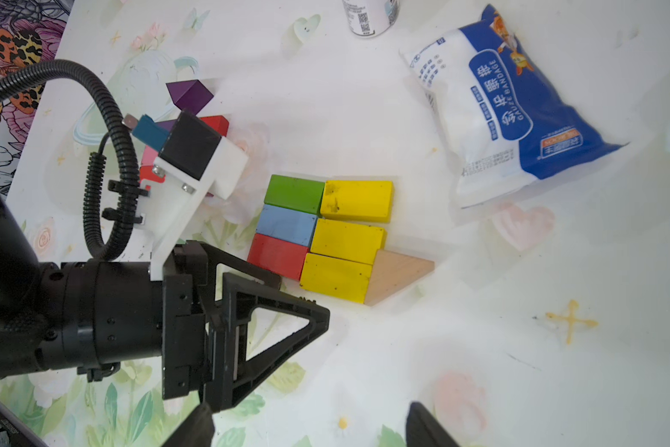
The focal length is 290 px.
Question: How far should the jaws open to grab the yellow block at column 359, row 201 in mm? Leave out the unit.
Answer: 33

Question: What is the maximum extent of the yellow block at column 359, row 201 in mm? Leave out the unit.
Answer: 62

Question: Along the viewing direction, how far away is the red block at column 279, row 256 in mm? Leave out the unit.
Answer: 270

